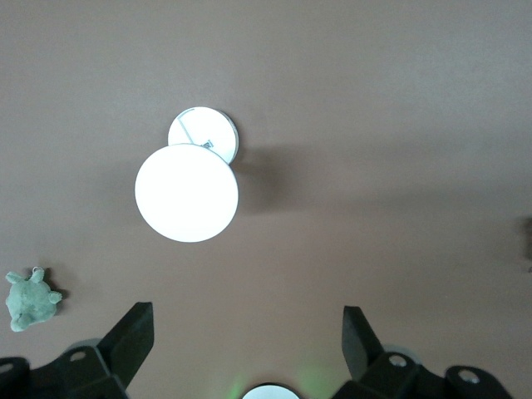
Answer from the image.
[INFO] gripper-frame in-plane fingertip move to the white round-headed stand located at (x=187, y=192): left 8.3 cm; up 5.6 cm
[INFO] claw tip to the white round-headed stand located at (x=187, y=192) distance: 23.4 cm
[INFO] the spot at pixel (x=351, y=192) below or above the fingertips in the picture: above
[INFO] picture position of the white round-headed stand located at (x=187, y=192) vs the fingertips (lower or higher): higher
